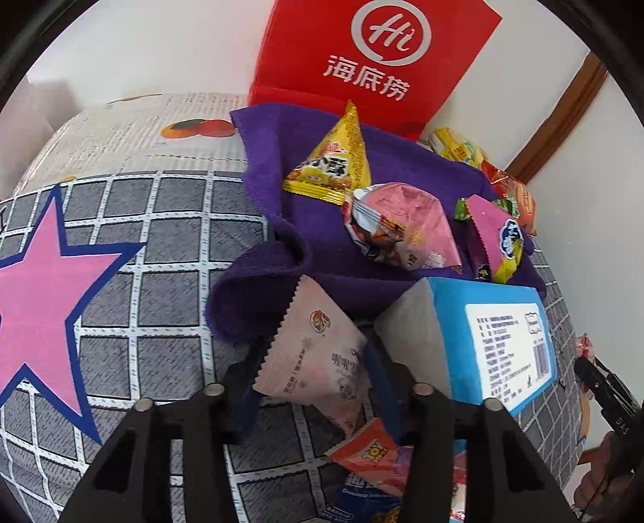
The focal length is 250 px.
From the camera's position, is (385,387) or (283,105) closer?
(385,387)

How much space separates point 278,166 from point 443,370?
0.492ft

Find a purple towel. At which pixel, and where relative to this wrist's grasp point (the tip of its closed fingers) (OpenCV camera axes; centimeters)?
[290, 198], offset (-2.0, -9.5, 4.5)

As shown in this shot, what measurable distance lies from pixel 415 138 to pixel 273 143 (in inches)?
8.72

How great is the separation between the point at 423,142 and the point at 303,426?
0.474 metres

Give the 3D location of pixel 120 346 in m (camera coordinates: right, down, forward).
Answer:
(-0.104, 0.035, 0.097)

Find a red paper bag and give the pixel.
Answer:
(362, 60)

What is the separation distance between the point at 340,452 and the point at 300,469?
23 millimetres

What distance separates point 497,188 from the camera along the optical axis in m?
0.299

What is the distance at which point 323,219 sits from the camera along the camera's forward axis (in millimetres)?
179

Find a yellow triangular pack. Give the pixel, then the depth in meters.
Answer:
[334, 161], 0.168 meters

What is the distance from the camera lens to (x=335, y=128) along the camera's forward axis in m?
0.167

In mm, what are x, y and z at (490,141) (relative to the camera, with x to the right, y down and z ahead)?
(413, -332, 414)

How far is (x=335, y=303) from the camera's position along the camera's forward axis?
118mm

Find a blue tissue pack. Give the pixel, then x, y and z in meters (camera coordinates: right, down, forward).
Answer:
[495,338], at (0.095, 0.031, 0.104)

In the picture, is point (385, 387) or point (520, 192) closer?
point (385, 387)

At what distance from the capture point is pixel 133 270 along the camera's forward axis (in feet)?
0.383

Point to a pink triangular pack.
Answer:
(403, 229)

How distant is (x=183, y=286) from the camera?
0.124 metres

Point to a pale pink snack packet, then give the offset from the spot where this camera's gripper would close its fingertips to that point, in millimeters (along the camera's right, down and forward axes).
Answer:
(318,354), offset (1, -4, -33)

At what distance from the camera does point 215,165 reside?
0.584 ft

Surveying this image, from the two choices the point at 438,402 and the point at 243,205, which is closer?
the point at 438,402

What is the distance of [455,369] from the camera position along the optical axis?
0.294 ft
